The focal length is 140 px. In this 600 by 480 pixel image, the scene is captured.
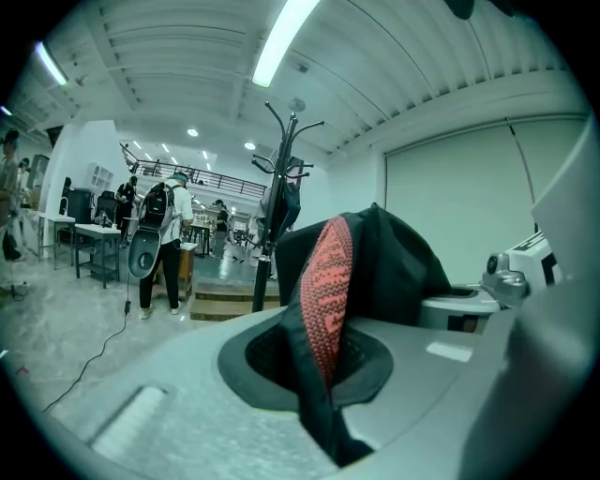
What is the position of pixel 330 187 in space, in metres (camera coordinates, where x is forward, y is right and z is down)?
(2.627, 0.607, -0.969)

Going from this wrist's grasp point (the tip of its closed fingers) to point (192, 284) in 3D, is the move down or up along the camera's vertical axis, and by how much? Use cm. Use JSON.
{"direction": "down", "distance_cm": 66.3}

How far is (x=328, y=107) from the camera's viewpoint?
1.492 metres

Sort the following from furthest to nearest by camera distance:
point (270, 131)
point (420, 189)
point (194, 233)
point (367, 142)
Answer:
point (194, 233), point (270, 131), point (367, 142), point (420, 189)

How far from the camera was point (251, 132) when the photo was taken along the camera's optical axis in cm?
198.8

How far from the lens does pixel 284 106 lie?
5.153ft

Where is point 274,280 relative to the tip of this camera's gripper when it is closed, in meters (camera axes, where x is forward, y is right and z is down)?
(2.399, -0.467, 0.758)

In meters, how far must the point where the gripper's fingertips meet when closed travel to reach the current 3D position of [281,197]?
0.542

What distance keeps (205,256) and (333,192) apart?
335.8 centimetres

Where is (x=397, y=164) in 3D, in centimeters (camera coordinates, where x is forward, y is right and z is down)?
(166.7, 140.9, -104.3)

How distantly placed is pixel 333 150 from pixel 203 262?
3.596 meters

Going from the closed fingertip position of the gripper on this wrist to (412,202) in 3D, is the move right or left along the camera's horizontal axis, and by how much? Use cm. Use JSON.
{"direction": "right", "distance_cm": 140.4}

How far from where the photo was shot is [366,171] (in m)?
1.889

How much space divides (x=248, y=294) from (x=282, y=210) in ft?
5.742

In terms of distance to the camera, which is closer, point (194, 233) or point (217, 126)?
point (217, 126)

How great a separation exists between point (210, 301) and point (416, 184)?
308.0cm

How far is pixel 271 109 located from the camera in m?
0.533

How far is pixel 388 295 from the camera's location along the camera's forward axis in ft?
0.320

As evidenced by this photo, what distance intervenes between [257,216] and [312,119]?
2066 mm

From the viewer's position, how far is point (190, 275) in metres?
1.691

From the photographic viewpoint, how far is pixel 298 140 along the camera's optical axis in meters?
2.296

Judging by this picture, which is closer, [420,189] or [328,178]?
[420,189]

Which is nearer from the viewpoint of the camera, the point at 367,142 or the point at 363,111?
the point at 363,111

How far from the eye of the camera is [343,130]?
6.231 ft

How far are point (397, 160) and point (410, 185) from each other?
465 millimetres

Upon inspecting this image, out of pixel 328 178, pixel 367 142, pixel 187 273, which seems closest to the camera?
pixel 187 273

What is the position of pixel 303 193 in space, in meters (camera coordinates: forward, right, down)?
(3.627, 0.107, -1.140)
